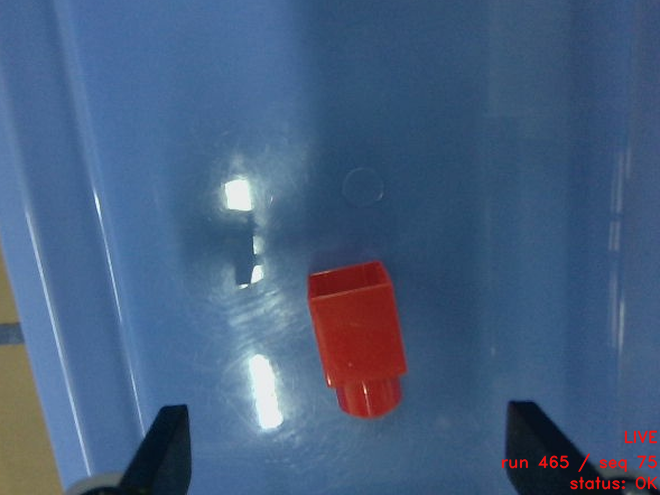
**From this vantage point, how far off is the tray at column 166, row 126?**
It's roughly 198 millimetres from the lens.

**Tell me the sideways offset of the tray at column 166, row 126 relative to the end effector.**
Close to 65 millimetres to the left.

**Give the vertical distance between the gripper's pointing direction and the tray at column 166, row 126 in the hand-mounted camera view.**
Offset is 92 millimetres up.

